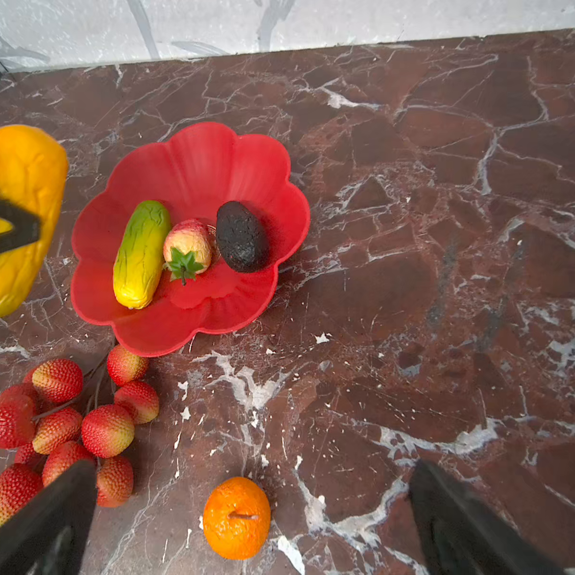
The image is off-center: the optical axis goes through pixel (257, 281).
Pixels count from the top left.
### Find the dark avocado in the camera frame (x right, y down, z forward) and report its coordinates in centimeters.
(-0.8, -4.5, 29.7)

